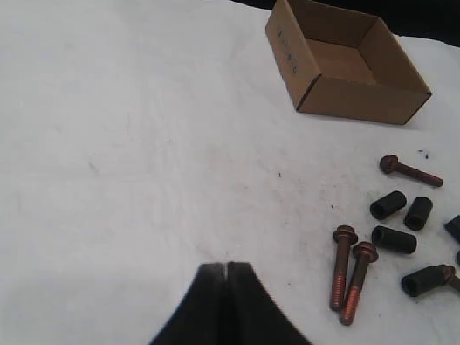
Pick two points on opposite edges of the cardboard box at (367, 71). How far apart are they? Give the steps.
True span: about 18.1 cm
Edges: (272, 46), (428, 87)
Apparent span = sqrt((428 - 272)^2 + (87 - 46)^2) = 161 px
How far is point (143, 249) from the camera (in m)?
0.30
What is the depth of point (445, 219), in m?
0.42
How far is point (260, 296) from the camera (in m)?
0.09
